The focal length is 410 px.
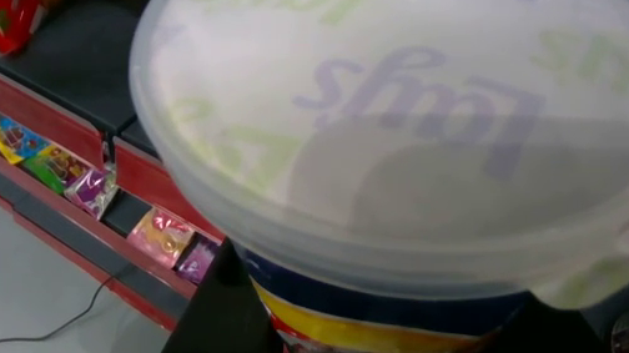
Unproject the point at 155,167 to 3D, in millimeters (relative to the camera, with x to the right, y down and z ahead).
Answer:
(-127, -7, 335)

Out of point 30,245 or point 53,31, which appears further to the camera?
point 30,245

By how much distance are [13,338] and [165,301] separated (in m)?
0.448

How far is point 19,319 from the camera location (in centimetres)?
117.9

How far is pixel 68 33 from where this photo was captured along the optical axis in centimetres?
44.4

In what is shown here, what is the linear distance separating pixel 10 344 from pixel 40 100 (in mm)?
1099

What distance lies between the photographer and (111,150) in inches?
14.24

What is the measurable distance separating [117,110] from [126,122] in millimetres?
19

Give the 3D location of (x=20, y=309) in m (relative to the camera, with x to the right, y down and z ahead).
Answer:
(-0.828, 0.378, 1.190)

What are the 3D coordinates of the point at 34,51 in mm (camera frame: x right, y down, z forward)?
(-282, -126, 426)

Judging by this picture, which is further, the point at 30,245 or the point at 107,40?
the point at 30,245

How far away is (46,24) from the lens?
45.3 cm

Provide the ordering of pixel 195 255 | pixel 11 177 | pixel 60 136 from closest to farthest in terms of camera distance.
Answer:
pixel 60 136 < pixel 195 255 < pixel 11 177

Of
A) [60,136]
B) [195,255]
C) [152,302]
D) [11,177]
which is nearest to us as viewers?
[60,136]

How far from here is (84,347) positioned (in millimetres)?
1138

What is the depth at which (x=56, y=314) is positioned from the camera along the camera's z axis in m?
1.177

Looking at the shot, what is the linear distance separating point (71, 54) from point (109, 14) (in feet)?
0.236

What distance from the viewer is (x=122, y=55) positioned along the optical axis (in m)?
0.421

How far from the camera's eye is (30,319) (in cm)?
117.7

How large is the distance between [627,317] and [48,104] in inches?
18.70

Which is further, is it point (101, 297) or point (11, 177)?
point (101, 297)

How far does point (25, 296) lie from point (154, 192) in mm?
1152

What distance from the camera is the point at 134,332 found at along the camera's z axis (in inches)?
45.02
